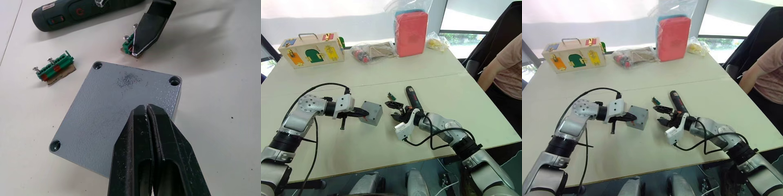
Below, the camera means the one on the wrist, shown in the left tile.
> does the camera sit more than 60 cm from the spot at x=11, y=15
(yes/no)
no
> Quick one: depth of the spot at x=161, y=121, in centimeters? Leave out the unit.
7.4
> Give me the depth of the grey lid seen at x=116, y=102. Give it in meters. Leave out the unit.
0.114
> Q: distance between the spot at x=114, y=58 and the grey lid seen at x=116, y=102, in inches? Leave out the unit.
4.3
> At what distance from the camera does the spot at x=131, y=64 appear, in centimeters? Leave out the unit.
19.7
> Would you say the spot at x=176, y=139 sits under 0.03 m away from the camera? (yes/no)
no
